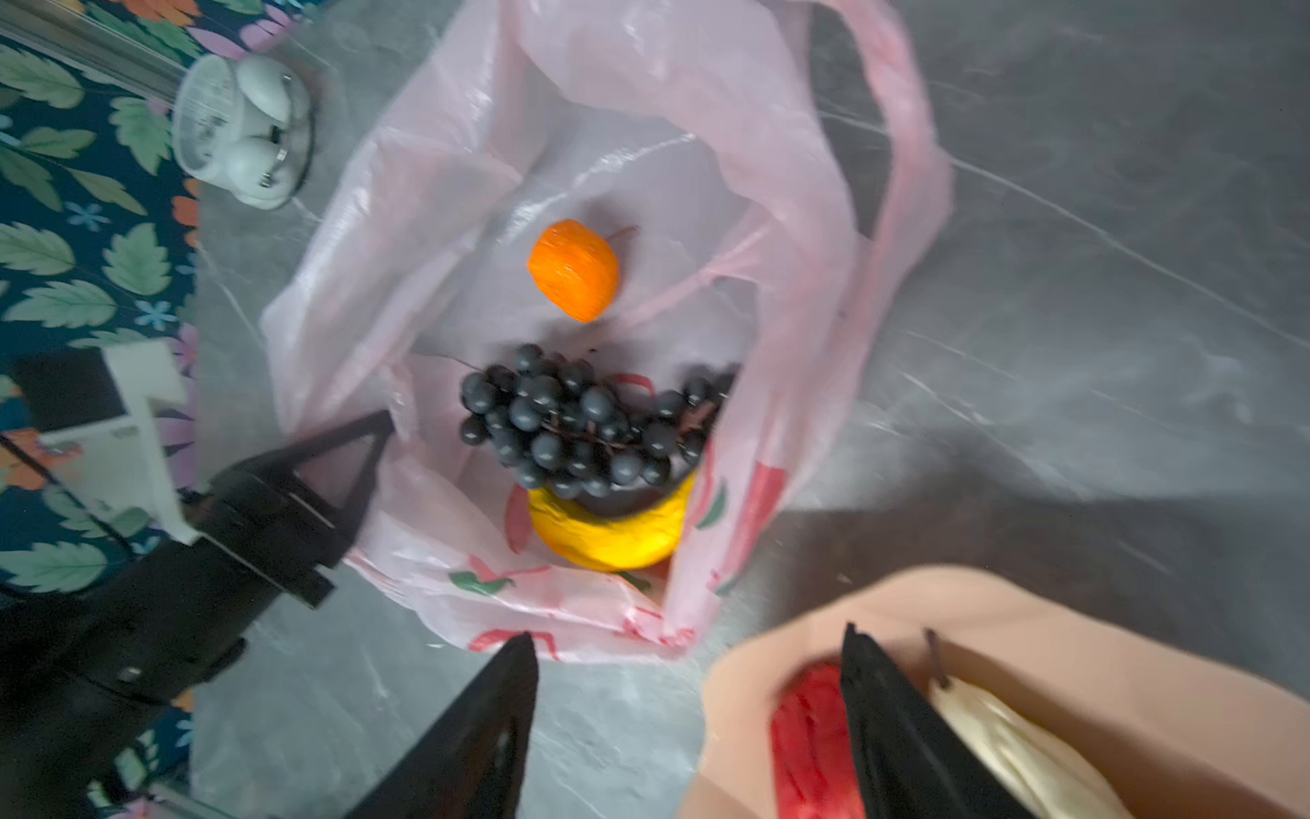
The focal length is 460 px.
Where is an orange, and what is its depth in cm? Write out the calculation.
Position in the image: (570, 263)
Edges: (550, 299), (602, 238)
Span in the image = sqrt((602 - 550)^2 + (299 - 238)^2) = 80 px
Actual span ≈ 4.5 cm
Depth = focal length * actual span / span in the image = 460 * 4.5 / 80 = 25.9 cm
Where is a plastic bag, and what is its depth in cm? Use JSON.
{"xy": [625, 132], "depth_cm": 30.1}
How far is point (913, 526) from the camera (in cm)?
22.7
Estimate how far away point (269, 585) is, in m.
0.232
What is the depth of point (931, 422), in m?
0.226
